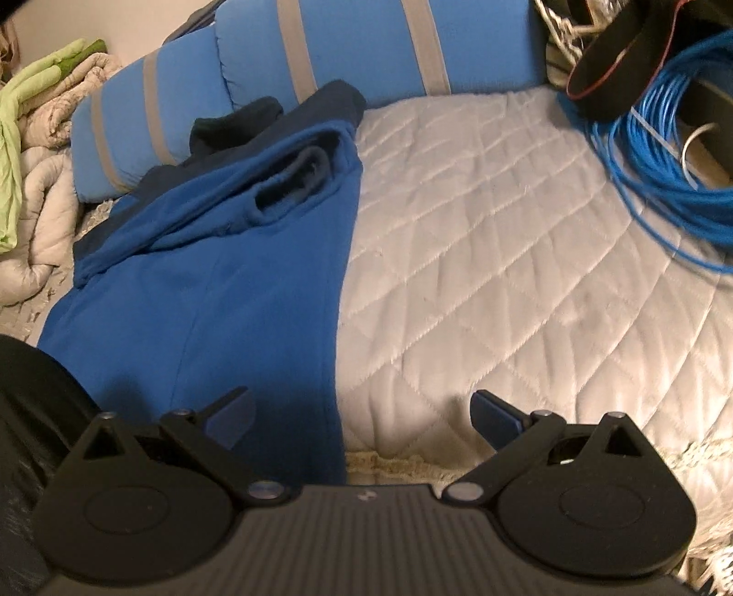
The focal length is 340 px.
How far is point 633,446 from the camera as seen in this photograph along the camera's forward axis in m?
0.06

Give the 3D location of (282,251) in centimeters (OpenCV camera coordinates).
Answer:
(-6.4, -4.5, 26.2)

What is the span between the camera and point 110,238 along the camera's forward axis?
0.39 metres

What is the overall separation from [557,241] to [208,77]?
2.294ft

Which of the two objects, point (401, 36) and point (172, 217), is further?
point (401, 36)

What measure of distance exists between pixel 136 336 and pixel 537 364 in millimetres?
319

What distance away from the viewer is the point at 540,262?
0.21 m

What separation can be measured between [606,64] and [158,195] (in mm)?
665

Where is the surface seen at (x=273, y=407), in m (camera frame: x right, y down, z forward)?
(-0.053, 0.057, 0.188)

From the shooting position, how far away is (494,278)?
0.21 m

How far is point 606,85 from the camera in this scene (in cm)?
23.3

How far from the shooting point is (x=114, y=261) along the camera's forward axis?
14.75 inches

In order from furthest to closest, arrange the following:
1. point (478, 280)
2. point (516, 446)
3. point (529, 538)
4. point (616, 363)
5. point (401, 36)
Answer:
point (401, 36), point (478, 280), point (616, 363), point (516, 446), point (529, 538)

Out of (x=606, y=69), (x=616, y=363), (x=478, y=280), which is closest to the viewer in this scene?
(x=616, y=363)

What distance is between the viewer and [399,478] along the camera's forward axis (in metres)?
0.17

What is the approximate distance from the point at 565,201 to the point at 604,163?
0.10m

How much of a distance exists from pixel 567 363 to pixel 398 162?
282 millimetres

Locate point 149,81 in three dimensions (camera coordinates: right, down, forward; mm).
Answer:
(-484, -514, 524)

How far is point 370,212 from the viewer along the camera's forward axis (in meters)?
0.29

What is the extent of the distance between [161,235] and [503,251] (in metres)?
0.37

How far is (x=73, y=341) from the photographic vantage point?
297 millimetres

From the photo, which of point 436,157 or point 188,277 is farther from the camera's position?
point 436,157

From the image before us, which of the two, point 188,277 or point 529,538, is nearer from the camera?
point 529,538
